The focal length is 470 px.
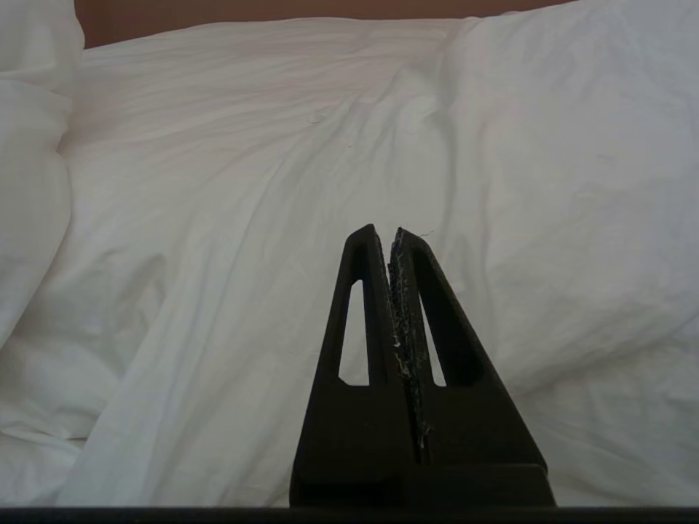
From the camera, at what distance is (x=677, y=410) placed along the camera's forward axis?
34.4cm

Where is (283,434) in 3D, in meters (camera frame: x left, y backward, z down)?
(0.040, -0.287, 0.106)

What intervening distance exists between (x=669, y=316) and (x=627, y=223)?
7.2cm

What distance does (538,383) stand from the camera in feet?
1.068

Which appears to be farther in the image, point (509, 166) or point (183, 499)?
point (509, 166)

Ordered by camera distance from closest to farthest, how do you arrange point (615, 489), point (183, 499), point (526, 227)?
1. point (183, 499)
2. point (526, 227)
3. point (615, 489)

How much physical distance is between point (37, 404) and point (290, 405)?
0.209 m

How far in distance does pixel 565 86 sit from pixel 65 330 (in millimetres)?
449

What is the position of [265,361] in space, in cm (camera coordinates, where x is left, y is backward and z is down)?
(5.4, -30.7, 6.5)

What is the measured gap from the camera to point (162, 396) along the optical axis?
29.0cm

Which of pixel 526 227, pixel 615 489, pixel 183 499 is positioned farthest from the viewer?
pixel 615 489

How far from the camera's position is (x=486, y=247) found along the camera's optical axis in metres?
0.313

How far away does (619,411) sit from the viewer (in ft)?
1.158

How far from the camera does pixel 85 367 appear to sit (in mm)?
365

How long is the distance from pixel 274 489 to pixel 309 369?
78mm

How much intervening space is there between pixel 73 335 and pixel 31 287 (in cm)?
5.0

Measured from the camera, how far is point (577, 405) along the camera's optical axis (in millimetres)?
357

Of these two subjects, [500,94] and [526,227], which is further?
[500,94]

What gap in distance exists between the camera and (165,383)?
0.967 ft

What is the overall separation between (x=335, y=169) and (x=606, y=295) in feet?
0.712

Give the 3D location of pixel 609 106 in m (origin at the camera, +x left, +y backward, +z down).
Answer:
(-0.206, -0.368, -0.123)

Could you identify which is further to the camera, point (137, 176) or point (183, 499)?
point (137, 176)

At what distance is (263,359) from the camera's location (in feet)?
1.008
